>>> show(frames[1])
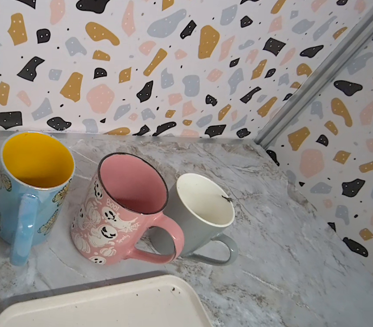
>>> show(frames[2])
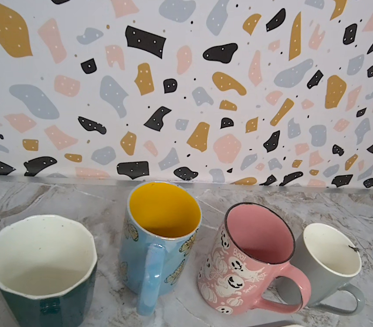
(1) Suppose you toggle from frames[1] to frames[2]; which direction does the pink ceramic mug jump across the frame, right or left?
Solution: right
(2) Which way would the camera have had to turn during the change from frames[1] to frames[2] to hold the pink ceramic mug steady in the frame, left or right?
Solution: right
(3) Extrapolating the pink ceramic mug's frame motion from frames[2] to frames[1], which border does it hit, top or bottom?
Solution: top
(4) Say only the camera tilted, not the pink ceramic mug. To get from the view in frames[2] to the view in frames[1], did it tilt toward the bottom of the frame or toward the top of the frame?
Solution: toward the bottom of the frame
